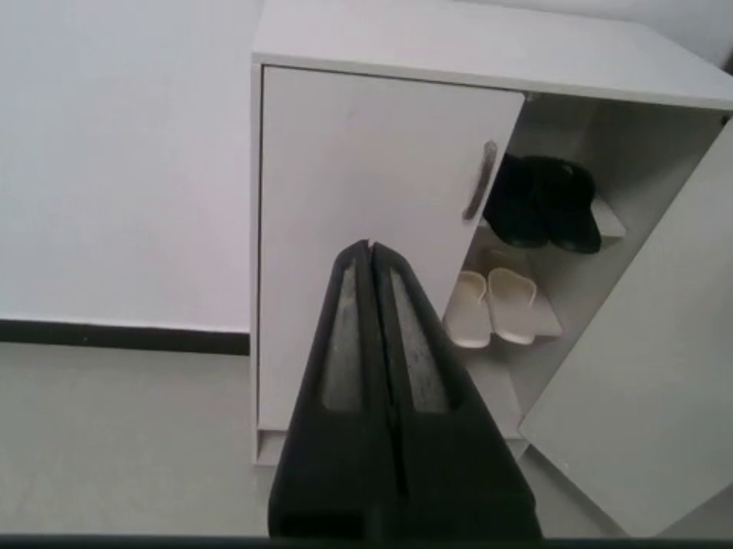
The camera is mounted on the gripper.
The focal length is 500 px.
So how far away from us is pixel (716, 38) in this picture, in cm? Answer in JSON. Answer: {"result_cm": 71.0}
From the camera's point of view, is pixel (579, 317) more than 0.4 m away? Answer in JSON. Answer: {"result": true}
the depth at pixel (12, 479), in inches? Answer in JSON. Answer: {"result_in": 31.8}
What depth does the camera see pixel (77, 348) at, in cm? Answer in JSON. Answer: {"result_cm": 99.3}
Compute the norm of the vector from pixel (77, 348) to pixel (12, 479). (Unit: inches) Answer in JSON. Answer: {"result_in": 10.8}
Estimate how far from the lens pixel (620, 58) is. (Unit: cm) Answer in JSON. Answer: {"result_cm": 53.5}
